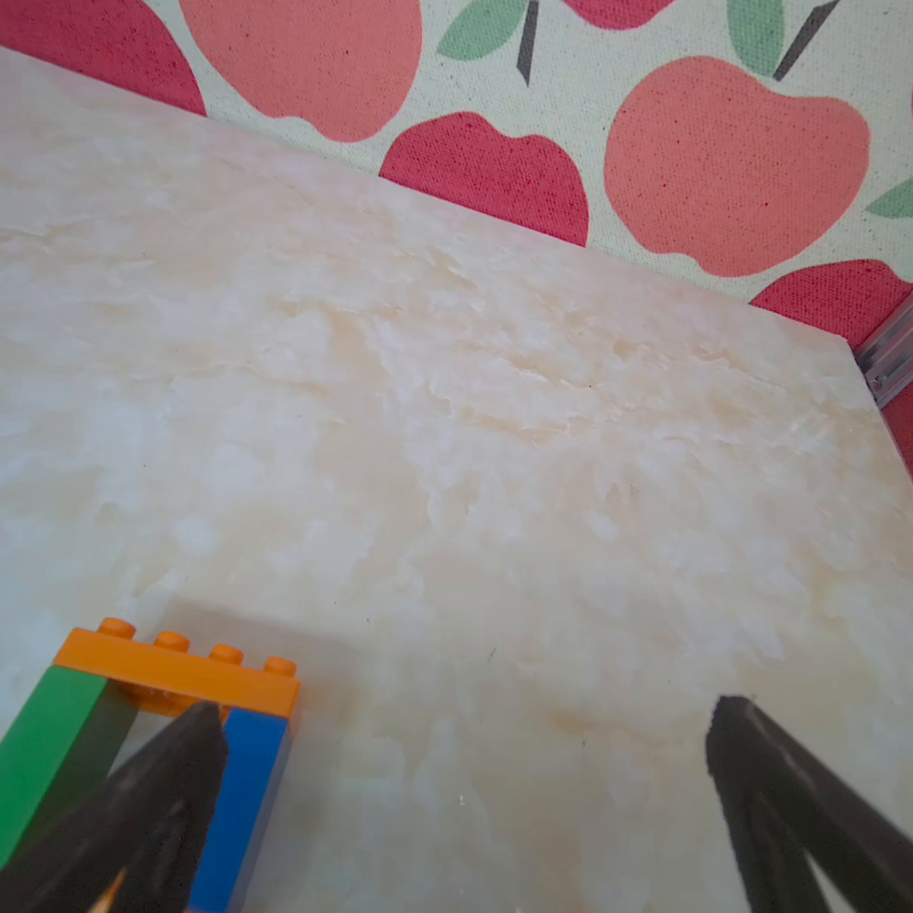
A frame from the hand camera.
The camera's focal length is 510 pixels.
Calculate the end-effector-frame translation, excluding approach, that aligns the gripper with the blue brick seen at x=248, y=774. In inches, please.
2.2 in left, 1.6 in down.

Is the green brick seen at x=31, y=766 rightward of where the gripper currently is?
No.

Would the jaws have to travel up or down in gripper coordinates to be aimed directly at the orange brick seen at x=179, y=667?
Down.

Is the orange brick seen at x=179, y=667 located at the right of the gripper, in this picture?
No.

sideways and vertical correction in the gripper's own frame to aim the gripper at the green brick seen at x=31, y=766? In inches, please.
4.1 in left, 1.3 in down.

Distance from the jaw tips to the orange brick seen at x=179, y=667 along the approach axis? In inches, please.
1.5 in.

